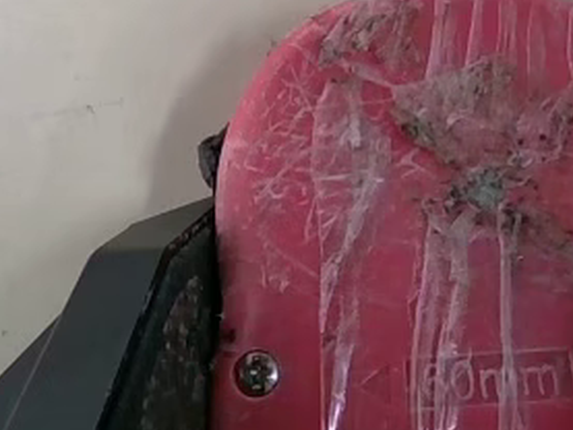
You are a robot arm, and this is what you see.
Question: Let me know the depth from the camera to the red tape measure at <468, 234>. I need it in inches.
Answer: Approximately 3.4 in.

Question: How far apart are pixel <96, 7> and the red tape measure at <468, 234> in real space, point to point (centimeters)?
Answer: Roughly 6.1 cm.

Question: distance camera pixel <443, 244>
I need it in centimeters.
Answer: Roughly 8.6 cm from the viewpoint.

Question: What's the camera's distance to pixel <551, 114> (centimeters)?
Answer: It's about 8.9 cm away.

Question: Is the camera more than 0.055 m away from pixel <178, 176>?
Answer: Yep.

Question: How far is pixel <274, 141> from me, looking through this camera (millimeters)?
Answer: 92 mm, roughly.

